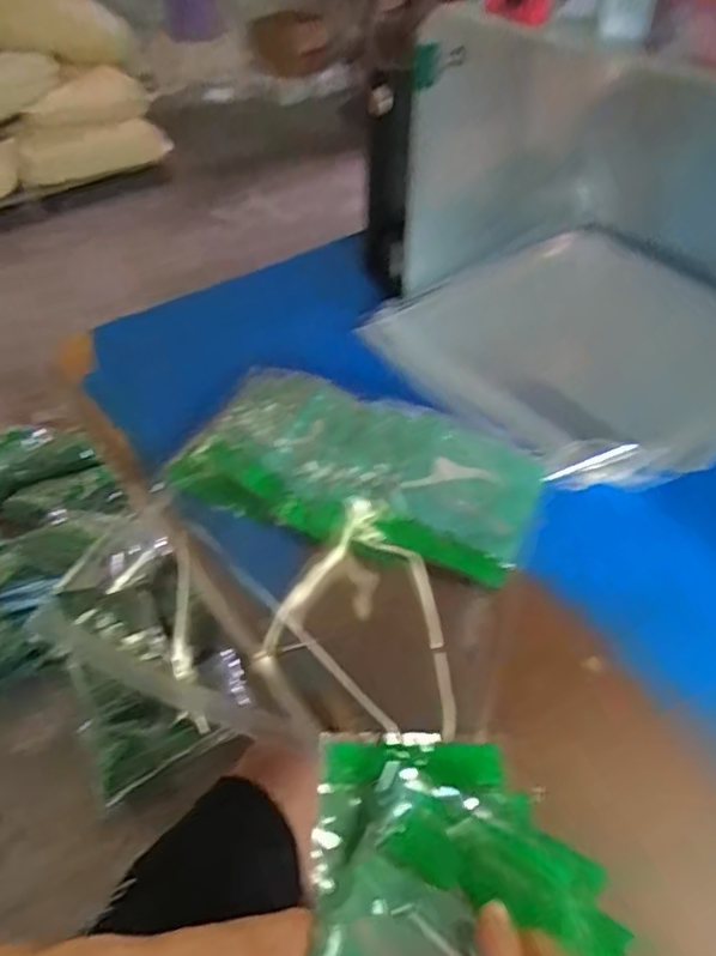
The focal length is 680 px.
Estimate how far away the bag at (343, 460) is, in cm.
55.8
